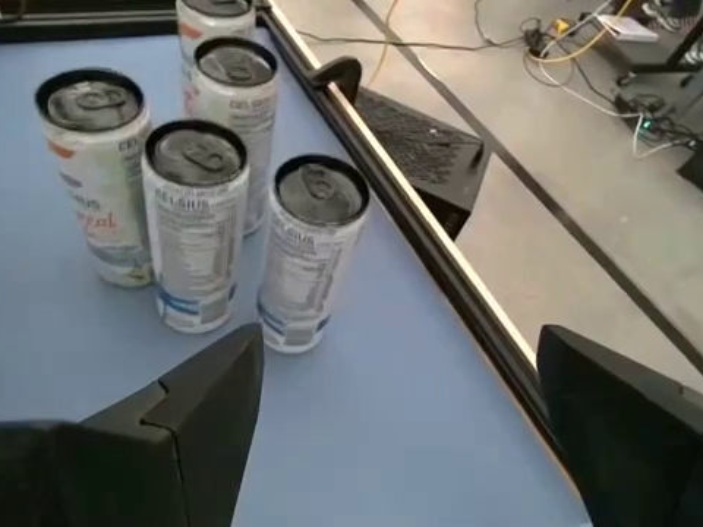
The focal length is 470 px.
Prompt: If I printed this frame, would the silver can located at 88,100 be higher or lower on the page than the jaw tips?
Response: The silver can located at 88,100 is higher in the frame.

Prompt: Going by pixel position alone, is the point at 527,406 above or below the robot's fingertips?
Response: The point at 527,406 appears below the robot's fingertips in the image.

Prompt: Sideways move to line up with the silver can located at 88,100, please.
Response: 0.163 m to the left.

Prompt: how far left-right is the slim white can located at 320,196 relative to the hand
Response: Best guess: 0.035 m to the left.

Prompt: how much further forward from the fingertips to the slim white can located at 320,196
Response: Around 0.158 m to go.

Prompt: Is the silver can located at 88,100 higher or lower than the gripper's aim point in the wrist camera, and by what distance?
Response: Estimate: 0.049 m up.

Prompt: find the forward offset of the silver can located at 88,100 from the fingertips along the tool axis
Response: Still 0.177 m.

